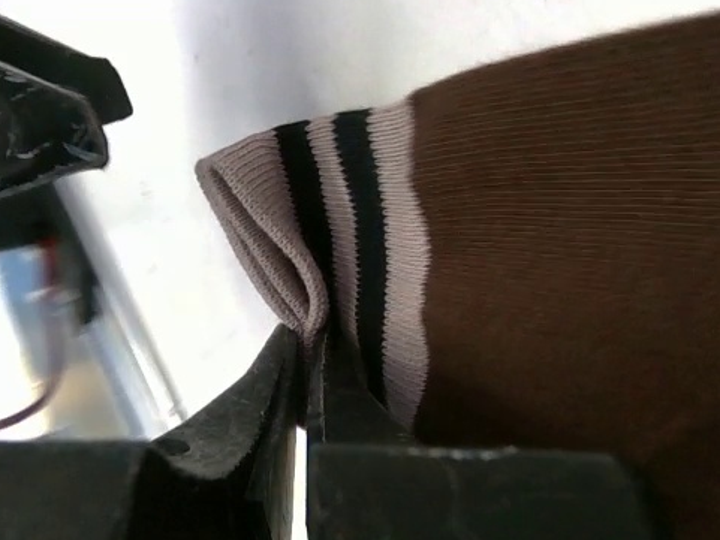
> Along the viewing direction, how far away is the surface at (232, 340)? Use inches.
8.4 in
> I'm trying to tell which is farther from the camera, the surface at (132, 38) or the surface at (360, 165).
the surface at (132, 38)
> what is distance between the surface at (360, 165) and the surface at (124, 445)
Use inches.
3.6 in
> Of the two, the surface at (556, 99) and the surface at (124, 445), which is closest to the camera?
the surface at (124, 445)
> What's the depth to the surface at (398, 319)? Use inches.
4.7 in
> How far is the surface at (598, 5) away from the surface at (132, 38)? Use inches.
7.3 in
